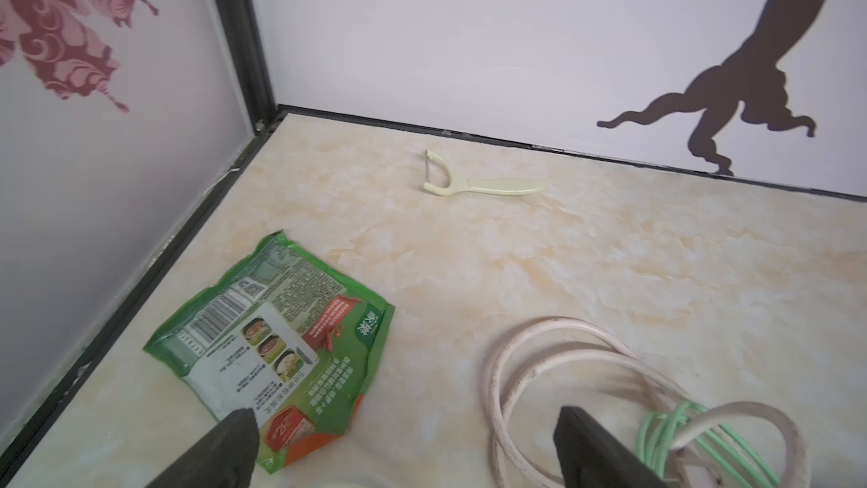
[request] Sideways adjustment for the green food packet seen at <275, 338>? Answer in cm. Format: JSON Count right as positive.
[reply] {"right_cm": -9.1}
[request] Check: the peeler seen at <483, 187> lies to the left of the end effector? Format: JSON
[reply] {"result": false}
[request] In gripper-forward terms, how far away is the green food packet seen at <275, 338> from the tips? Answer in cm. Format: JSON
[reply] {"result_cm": 12.2}
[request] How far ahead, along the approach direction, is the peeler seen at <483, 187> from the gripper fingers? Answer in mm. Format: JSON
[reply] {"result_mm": 284}
